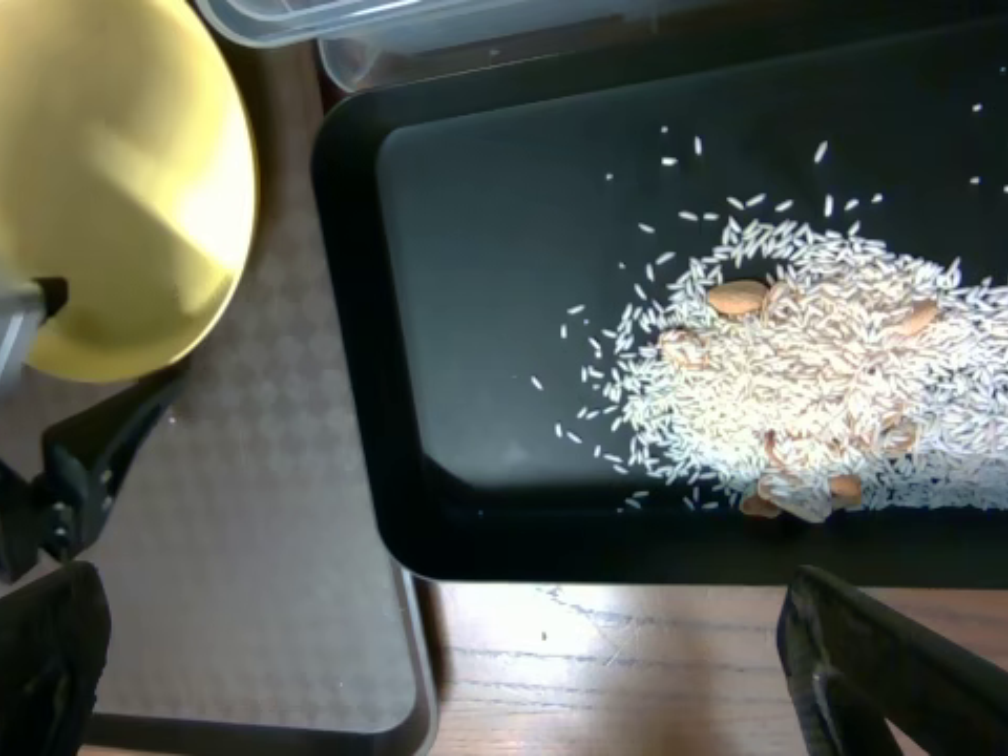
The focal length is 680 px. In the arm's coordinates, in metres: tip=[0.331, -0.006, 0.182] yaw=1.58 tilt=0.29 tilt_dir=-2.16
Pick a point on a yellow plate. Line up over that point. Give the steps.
Yellow plate: pixel (70, 127)
Where the gripper would land: (553, 342)
Gap right in the picture ≈ -0.216 m
Gap up in the picture ≈ 0.086 m
Picture right, in the arm's axes = (cos(yaw), sin(yaw)) = (cos(1.58), sin(1.58)) = (-0.009, 1.000)
Picture up, in the arm's axes = (-sin(yaw), cos(yaw)) = (-1.000, -0.009)
Move = gap right × picture right + gap up × picture up = -0.216 × (-0.009, 1.000) + 0.086 × (-1.000, -0.009) = (-0.084, -0.217) m
Goal = tip + move = (0.331, -0.006) + (-0.084, -0.217) = (0.247, -0.223) m
Distance to move = √((-0.084)² + (-0.217)²) = 0.233 m
Lined up before moving (within 0.02 m)? 0.233 ≥ 0.02, so no
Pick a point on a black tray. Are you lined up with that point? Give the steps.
Black tray: pixel (475, 217)
Where the gripper would land: (553, 342)
Gap right in the picture ≈ -0.033 m
Gap up in the picture ≈ 0.048 m
Picture right, in the arm's axes = (cos(yaw), sin(yaw)) = (cos(1.58), sin(1.58)) = (-0.009, 1.000)
Picture up, in the arm's axes = (-sin(yaw), cos(yaw)) = (-1.000, -0.009)
Move = gap right × picture right + gap up × picture up = -0.033 × (-0.009, 1.000) + 0.048 × (-1.000, -0.009) = (-0.048, -0.033) m
Goal = tip + move = (0.331, -0.006) + (-0.048, -0.033) = (0.283, -0.039) m
Distance to move = √((-0.048)² + (-0.033)²) = 0.058 m
Lined up (within 0.02 m)? 0.058 ≥ 0.02, so no
